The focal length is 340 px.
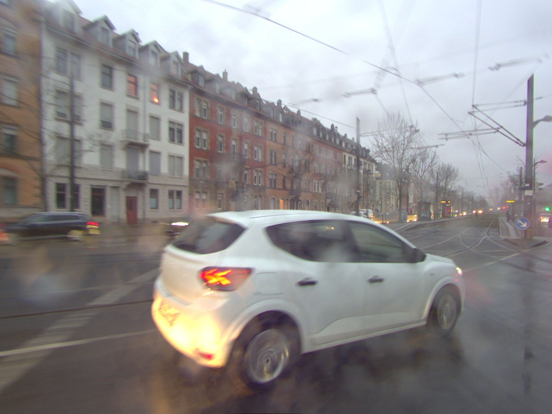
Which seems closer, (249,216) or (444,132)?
(249,216)

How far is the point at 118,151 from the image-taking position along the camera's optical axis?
3117 centimetres

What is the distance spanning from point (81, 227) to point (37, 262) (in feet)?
28.4

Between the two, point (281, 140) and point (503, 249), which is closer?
point (503, 249)

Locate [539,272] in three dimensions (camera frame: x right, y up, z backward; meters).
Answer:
(12.97, -3.07, -17.03)

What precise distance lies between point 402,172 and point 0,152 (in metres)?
35.1

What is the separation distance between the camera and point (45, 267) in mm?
8301

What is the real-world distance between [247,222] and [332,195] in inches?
639

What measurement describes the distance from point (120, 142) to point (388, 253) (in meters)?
32.0

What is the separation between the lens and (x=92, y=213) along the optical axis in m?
29.5

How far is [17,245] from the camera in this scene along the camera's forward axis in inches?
505

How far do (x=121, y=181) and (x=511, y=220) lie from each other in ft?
97.9

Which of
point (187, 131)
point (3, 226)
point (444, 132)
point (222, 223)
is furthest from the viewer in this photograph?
point (187, 131)

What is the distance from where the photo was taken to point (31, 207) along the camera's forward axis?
2513cm

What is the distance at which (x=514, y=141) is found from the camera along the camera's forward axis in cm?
1791

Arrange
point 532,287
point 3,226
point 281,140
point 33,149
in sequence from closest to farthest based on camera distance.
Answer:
point 3,226 < point 532,287 < point 33,149 < point 281,140

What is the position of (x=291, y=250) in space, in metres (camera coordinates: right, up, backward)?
(0.14, -0.38, -3.10)

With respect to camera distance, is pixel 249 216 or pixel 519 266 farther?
pixel 519 266

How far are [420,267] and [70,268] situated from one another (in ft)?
26.2

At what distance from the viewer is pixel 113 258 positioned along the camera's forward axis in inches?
392

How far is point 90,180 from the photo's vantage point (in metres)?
28.6

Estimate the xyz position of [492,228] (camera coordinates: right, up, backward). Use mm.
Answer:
(11492, -1116, -18347)

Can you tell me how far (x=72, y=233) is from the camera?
1687 centimetres
